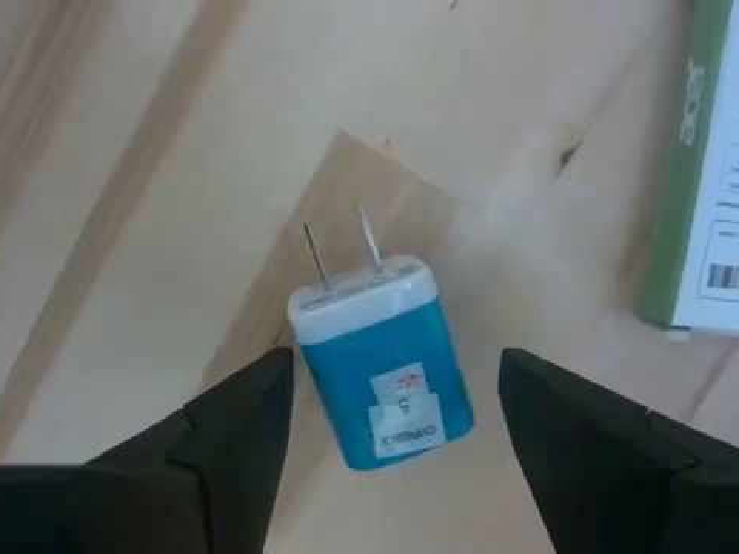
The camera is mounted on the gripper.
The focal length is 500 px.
1. Can you tell if the blue-and-white plug charger at [377, 374] is more than 2 inches away from the camera?
Yes
2. depth of point [430, 322]
Measure in inches. Use a full sentence.
From where the picture was taken, point [430, 322] is about 4.1 inches away.
3. Point [430, 128] — depth? Measure in inches. Use a full sentence.
From where the picture was taken, point [430, 128] is about 5.2 inches away.
4. Between the blue-and-white plug charger at [377, 374] and point [86, 99], what's the distance? Measure in inches. Use a full sentence.
In the real scene, the blue-and-white plug charger at [377, 374] and point [86, 99] are separated by 3.8 inches, point to point.
5. Estimate the distance between the camera and point [487, 399]. Measure in inches. Use a full sentence.
Point [487, 399] sits 5.7 inches from the camera.
